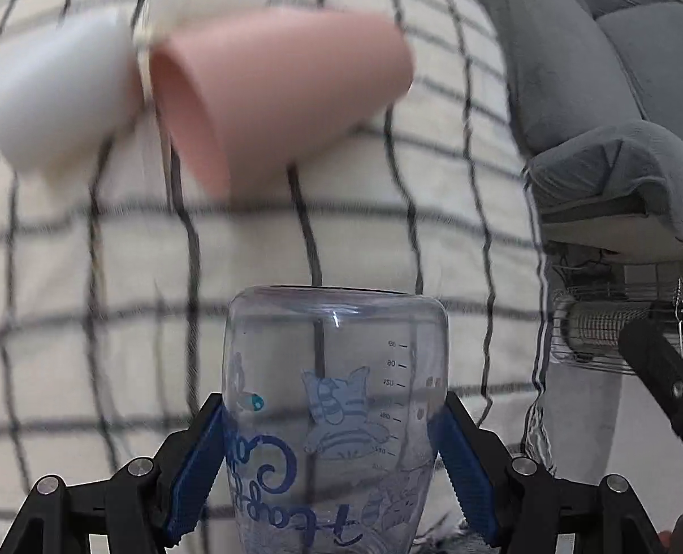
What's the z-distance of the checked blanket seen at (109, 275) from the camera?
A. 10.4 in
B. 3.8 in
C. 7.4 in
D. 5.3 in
D.
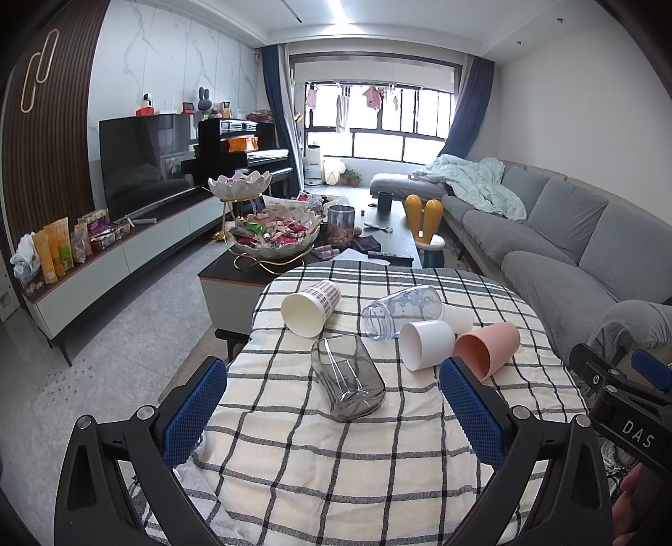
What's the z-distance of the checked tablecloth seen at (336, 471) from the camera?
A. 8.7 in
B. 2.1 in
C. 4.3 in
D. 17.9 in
A.
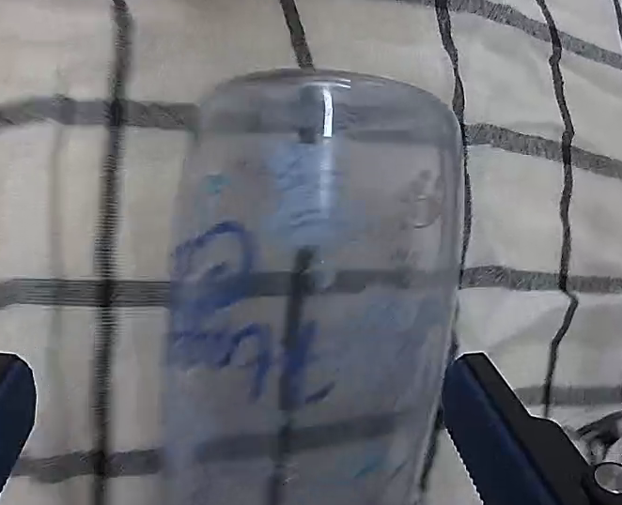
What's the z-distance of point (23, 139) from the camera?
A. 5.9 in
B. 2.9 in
A.
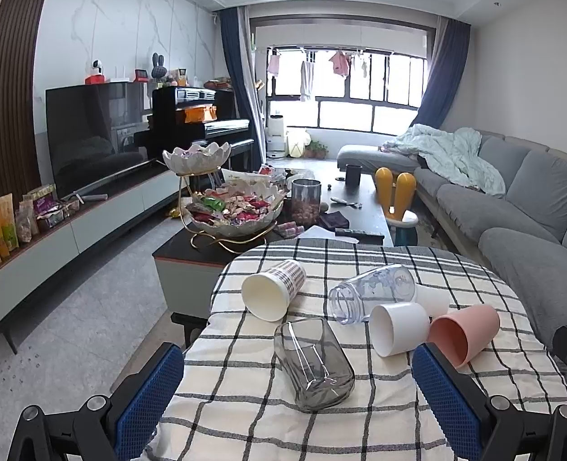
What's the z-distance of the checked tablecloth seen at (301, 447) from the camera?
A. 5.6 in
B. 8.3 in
B.
